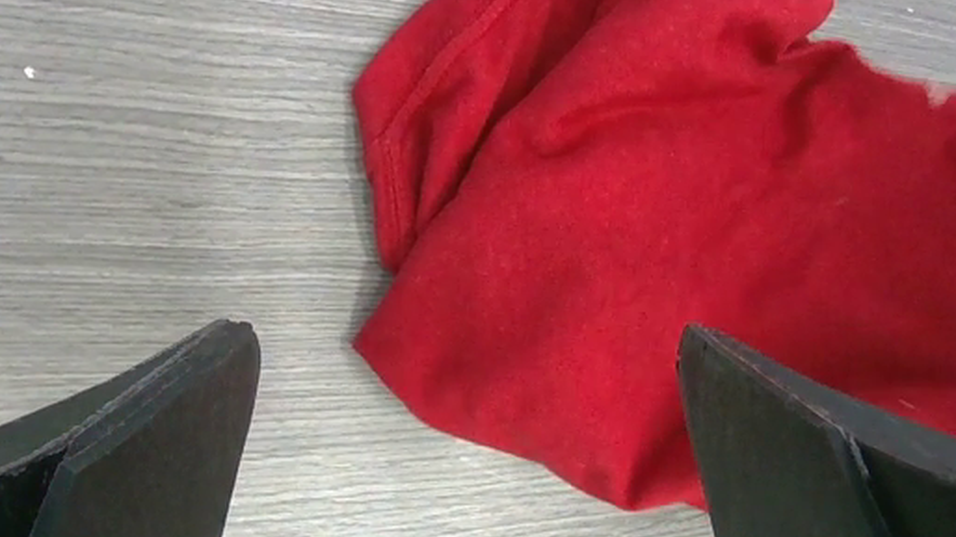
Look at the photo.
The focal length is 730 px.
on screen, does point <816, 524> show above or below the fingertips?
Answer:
below
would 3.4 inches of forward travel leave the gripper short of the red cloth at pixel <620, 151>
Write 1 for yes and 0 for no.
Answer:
1
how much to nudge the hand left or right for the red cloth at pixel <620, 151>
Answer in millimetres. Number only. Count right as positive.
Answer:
+56
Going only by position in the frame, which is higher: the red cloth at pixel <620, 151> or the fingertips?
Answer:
the red cloth at pixel <620, 151>
